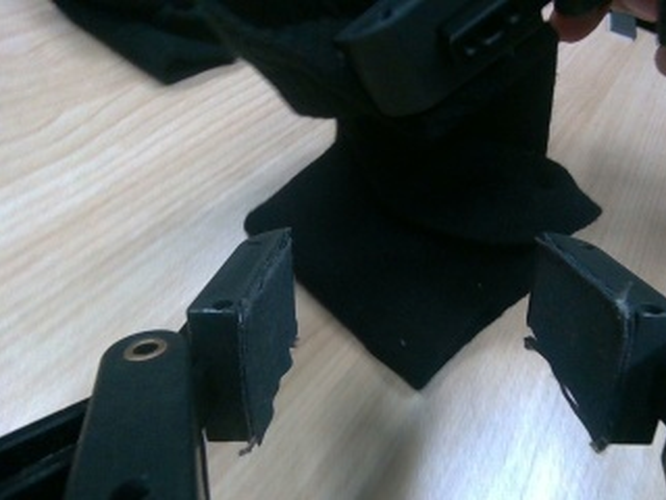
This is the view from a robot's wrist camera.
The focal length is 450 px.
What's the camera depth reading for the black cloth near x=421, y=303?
14.9 cm

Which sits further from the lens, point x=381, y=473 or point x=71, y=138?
Point x=71, y=138

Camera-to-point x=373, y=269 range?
15.6 cm

